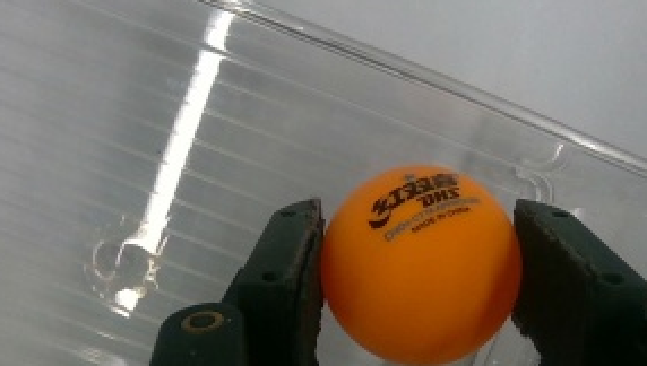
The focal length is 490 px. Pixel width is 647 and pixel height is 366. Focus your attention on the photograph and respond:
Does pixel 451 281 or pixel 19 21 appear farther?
pixel 19 21

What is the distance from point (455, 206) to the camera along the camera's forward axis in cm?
7.7

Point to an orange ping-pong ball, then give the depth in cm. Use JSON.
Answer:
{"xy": [421, 265], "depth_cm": 7.4}

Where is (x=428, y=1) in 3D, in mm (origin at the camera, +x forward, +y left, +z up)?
(161, -35, 60)

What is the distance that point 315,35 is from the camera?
166 millimetres

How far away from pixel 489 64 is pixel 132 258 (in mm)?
140

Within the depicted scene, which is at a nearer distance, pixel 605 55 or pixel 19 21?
pixel 605 55

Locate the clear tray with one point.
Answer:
(66,141)

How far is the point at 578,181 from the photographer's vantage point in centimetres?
16.1

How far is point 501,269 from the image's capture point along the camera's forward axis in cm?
7.7

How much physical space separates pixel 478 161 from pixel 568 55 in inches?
1.81

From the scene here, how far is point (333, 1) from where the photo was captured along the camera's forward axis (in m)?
0.17

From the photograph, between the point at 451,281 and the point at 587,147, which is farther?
the point at 587,147

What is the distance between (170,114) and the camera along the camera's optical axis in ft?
0.56

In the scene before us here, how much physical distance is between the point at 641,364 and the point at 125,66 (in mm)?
168

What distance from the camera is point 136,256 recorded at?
179mm

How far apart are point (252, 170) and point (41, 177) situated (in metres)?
0.07

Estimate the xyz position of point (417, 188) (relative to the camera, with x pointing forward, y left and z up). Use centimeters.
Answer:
(8.0, -1.6, -0.1)

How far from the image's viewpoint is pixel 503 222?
8.1 centimetres
